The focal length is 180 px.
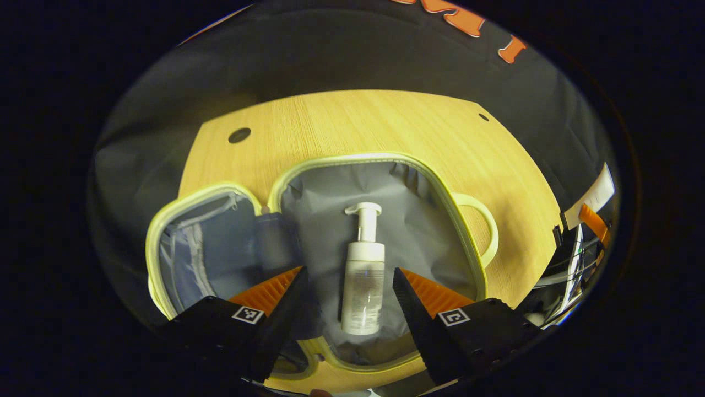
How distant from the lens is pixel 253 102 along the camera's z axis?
34.0 cm

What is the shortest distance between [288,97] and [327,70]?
13.4 centimetres

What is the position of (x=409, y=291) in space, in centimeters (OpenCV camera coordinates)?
(4.1, 7.1, 10.4)

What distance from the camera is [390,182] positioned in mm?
246

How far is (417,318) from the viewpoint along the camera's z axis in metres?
0.08

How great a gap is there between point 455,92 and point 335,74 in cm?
48.5

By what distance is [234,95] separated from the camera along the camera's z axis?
285 mm

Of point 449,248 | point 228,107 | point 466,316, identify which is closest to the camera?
point 466,316

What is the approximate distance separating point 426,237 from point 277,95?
0.49m

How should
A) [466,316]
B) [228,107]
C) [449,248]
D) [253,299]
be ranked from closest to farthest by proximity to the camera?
[466,316]
[253,299]
[449,248]
[228,107]

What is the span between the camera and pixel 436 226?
0.22 meters

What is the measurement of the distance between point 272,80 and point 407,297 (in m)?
0.50

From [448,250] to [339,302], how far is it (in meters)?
0.16

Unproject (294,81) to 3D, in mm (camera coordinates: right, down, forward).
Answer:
(-139, -337, 320)

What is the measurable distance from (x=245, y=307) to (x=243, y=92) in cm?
47.9

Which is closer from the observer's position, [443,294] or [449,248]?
[443,294]

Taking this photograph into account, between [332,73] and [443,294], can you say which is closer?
[443,294]

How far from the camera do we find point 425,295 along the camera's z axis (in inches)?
3.77

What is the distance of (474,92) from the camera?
0.47m

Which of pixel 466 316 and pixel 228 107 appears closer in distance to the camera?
pixel 466 316

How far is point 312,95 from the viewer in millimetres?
384

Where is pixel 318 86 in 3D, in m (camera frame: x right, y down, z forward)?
(-0.086, -0.344, 0.364)

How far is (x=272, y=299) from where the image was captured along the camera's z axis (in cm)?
8.9
